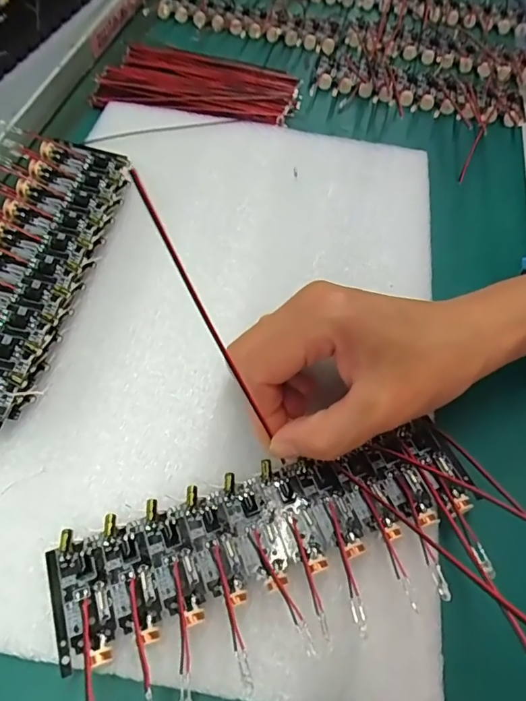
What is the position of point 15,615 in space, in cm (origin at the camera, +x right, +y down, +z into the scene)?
(-8.6, 9.2, 17.3)

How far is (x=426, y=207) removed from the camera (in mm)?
304

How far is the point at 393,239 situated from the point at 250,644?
21.6 centimetres

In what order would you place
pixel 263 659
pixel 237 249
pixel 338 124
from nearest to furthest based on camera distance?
pixel 263 659
pixel 237 249
pixel 338 124

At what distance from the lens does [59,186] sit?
0.868 ft

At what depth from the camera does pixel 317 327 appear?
0.177 m

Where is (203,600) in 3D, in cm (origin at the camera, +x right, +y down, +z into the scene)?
(-2.1, 8.8, 17.6)

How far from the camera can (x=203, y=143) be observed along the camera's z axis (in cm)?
32.0

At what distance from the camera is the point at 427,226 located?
0.297 m

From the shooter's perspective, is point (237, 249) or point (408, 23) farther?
point (408, 23)

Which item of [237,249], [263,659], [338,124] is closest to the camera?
[263,659]

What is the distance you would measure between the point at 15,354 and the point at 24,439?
0.117 feet

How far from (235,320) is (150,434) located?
7.1cm

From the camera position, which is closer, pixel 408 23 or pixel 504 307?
pixel 504 307

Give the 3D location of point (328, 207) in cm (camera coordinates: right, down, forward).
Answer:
(3.9, -8.5, 29.6)

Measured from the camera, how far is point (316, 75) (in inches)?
15.41

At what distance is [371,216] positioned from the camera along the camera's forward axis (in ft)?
0.965

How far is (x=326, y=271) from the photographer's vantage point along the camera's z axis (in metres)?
0.271

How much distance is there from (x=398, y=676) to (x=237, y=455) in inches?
3.80

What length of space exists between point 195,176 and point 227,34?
19.0cm

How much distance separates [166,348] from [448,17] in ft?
1.458

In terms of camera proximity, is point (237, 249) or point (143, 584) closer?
point (143, 584)

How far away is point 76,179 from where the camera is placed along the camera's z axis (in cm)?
26.9
